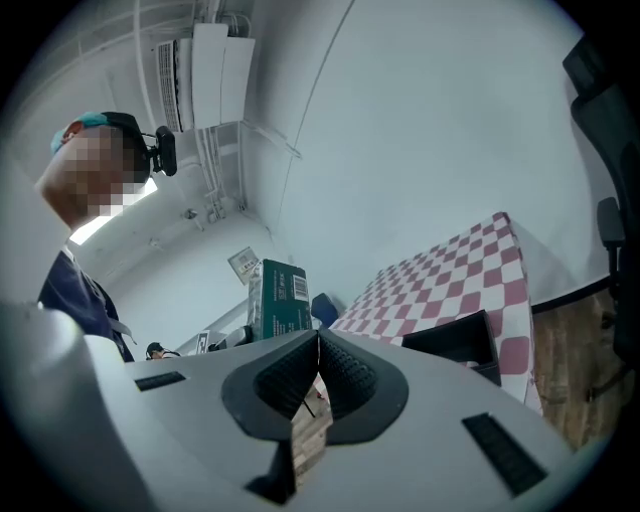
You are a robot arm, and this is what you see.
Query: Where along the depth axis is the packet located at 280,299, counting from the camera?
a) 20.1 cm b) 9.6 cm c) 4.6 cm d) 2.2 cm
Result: a)
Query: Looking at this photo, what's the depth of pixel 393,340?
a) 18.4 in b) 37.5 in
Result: a)
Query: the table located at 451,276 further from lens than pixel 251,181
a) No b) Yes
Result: a)
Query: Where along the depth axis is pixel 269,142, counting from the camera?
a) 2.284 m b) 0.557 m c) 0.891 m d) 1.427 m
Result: d)
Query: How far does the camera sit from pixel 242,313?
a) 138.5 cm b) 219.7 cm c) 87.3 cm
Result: b)
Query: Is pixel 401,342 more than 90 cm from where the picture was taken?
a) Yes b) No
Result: b)
